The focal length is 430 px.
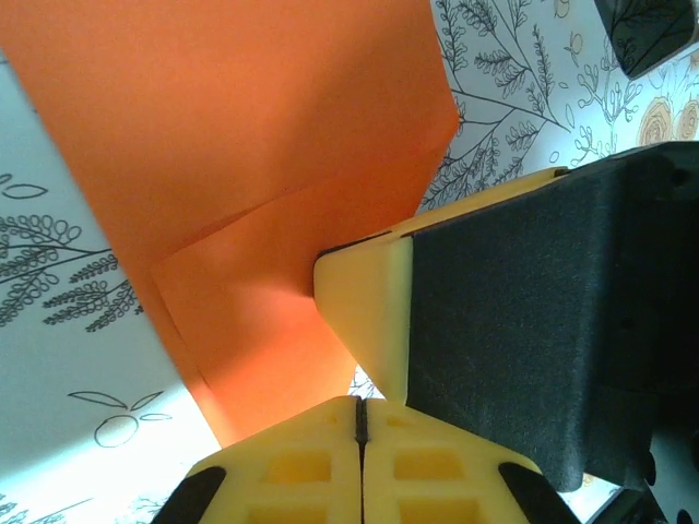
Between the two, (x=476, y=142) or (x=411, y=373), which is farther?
(x=476, y=142)

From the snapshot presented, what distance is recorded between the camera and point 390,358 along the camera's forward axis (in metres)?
0.084

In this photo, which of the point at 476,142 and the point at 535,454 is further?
the point at 476,142

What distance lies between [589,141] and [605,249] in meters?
0.133

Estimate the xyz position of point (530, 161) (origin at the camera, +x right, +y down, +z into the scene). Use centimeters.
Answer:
(6.6, -3.8, 15.8)

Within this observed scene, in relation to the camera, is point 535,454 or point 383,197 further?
point 383,197

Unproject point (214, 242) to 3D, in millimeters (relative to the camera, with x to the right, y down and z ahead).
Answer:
(-31, -4, 97)

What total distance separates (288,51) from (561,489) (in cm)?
10.7

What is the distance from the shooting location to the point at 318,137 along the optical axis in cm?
10.6

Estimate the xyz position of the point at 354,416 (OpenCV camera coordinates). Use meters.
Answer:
(0.000, 0.029, 0.080)

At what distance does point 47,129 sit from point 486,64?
0.119 metres

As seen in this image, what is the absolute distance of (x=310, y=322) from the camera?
117 millimetres

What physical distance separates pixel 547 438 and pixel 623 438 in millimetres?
14

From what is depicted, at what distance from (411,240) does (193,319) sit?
5.4 centimetres

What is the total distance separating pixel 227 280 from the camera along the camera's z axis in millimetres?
100

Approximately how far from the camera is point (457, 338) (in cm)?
7.9

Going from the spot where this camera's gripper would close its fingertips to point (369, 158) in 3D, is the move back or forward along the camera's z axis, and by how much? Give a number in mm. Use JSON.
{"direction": "forward", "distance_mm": 22}

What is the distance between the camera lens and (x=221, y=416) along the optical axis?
0.108 metres

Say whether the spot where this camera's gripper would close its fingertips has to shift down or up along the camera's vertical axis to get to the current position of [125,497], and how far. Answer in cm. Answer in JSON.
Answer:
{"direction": "down", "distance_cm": 2.1}

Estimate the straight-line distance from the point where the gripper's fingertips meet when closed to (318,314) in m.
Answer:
0.033

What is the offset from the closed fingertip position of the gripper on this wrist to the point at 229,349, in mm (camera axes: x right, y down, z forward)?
(-32, -13, 11)

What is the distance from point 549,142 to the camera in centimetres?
16.3

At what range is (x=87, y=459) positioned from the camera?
0.092 m

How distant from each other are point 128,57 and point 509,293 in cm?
8.3

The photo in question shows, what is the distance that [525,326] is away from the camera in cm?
7.5
